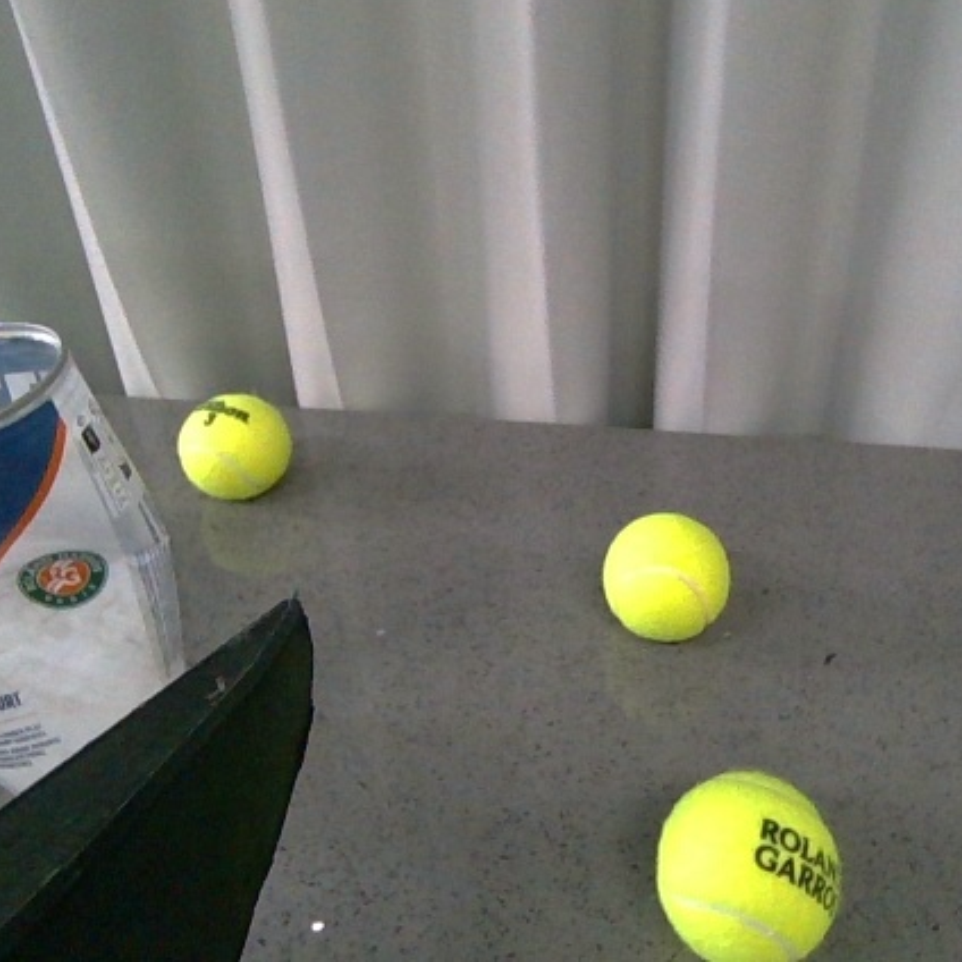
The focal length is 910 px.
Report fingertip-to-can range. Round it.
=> My estimate: 0.29 meters.
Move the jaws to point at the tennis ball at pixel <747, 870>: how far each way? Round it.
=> I'd say 0.04 meters right and 0.21 meters down.
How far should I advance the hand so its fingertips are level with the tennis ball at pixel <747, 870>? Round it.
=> 0.11 meters.
